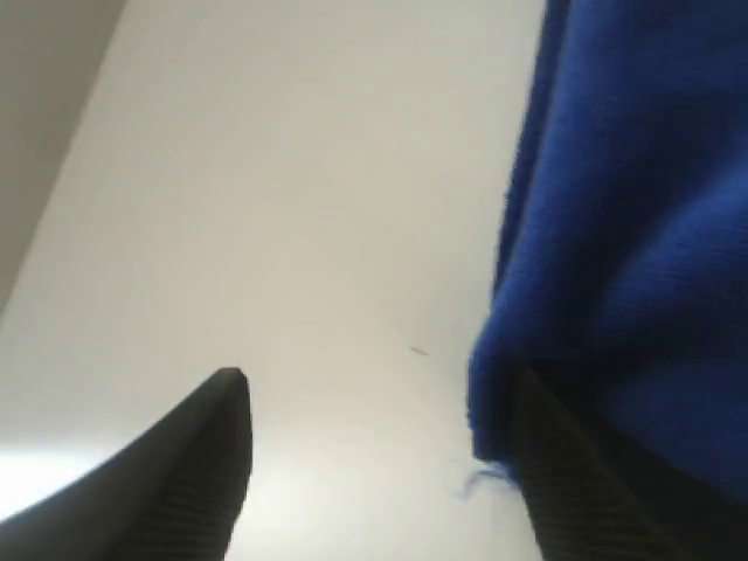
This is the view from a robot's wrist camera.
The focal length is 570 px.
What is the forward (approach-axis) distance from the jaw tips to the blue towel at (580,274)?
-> 15 millimetres.
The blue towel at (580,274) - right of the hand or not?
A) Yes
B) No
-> A)
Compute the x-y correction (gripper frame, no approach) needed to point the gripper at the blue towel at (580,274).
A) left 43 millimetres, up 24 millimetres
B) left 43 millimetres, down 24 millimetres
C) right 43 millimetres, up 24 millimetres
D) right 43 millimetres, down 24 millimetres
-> C)
